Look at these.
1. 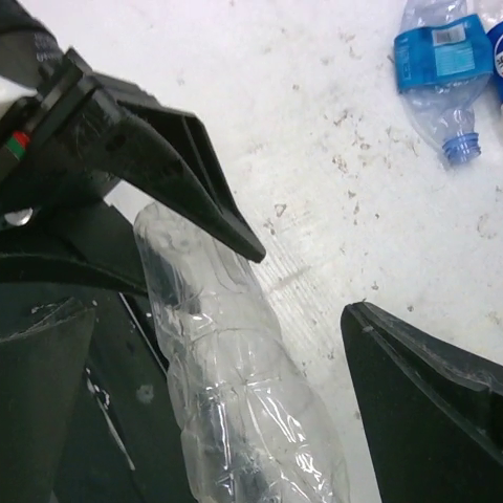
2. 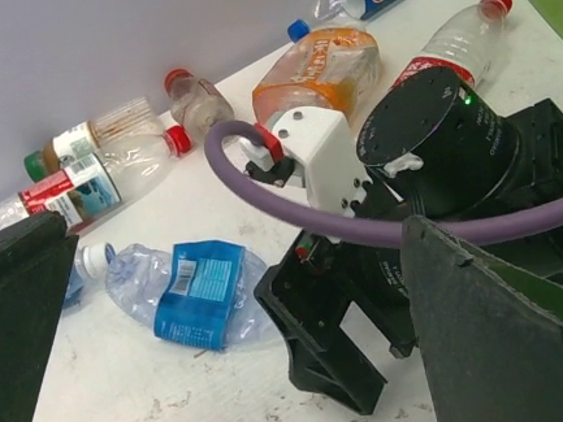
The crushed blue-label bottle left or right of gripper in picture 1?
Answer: right
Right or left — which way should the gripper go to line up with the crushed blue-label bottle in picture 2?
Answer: left
